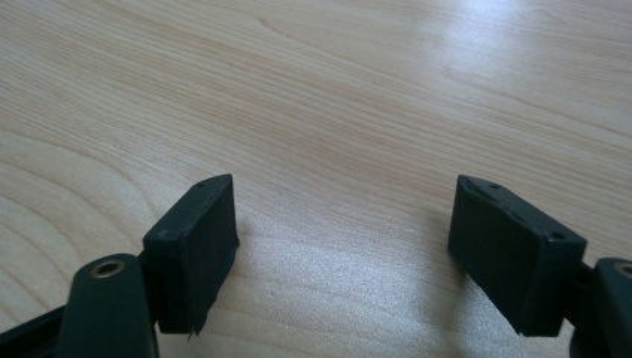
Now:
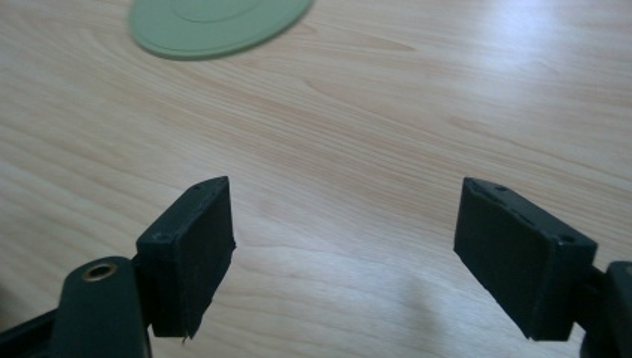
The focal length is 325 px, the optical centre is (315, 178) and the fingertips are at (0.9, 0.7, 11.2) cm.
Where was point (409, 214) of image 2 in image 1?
[392, 185]
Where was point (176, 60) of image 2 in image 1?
out of view
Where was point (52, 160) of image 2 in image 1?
out of view
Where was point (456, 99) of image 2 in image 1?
[451, 48]
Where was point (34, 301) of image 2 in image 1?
out of view
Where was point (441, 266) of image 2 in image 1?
[436, 256]
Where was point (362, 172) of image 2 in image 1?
[331, 131]
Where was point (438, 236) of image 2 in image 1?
[432, 215]
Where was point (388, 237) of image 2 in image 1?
[365, 218]
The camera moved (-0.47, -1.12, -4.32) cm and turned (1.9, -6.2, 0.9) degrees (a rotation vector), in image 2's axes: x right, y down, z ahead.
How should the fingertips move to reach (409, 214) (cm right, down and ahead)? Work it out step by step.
In image 1: (392, 185)
Lens distortion: small
Without the rotation = (392, 185) rotated by (-1.9, 6.2, -0.9) degrees = (431, 195)
Shift in x = 431 - 409 = 22 px
Pixels from centre = 431 - 315 = 116 px
Depth = (focal length * move right - pixels from centre * move ahead) / shift = (325 * (-0.47) - 116 * (-4.32)) / 22 = (-152.75 - (-501.12)) / 22 = 348.37 / 22 = 15.8 cm
Right of the camera = (x - centre x) * depth / focal length = (409 - 315) * 15.8 / 325 = 4.6 cm
Down from the camera = (y - centre y) * depth / focal length = (214 - 178) * 15.8 / 325 = 1.8 cm
Offset = (right, down, depth) - fingertips = (4.6, 1.8, 15.8) - (0.9, 0.7, 11.2) = (3.7, 1.1, 4.6) cm
If I closed now, would that point be between the fingertips? no
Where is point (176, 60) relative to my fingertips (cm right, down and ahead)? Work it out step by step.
In image 1: out of view, so can't triangulate
Depth ~ 23.7 cm
Right of the camera = (x - centre x) * depth / focal length = (176 - 315) * 23.7 / 325 = -10.1 cm
Down from the camera = (y - centre y) * depth / focal length = (60 - 178) * 23.7 / 325 = -8.6 cm
Offset = (right, down, depth) - fingertips = (-10.1, -8.6, 23.7) - (0.9, 0.7, 11.2) = (-11.0, -9.3, 12.5) cm
If I closed now, would that point be between the fingertips? no
